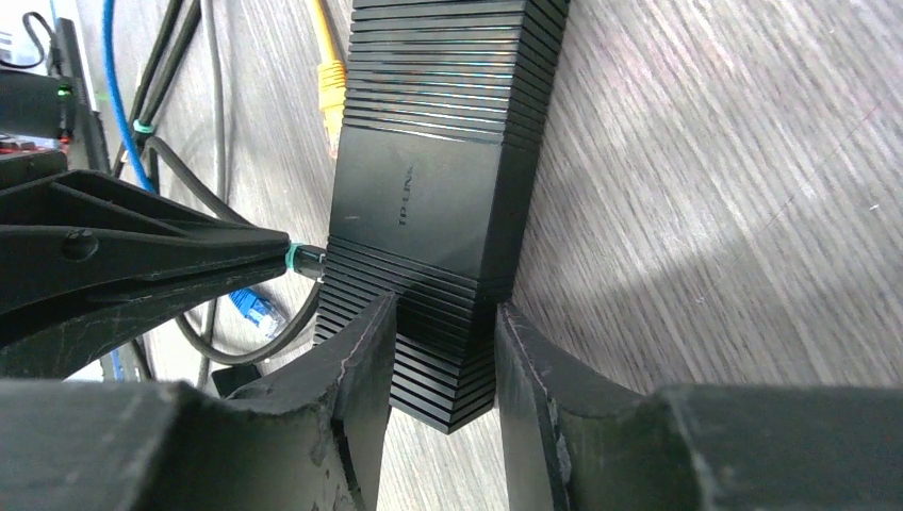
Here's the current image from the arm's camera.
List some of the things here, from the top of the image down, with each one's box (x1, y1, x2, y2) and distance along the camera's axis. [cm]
1. yellow ethernet cable: [307, 0, 346, 160]; 20.0 cm
2. black cable: [114, 0, 183, 178]; 31.7 cm
3. black cable: [113, 0, 200, 178]; 33.7 cm
4. gray cable: [198, 0, 228, 390]; 27.7 cm
5. blue ethernet cable: [102, 0, 285, 340]; 25.3 cm
6. black cable: [176, 282, 322, 365]; 22.6 cm
7. black cable: [195, 299, 218, 391]; 31.2 cm

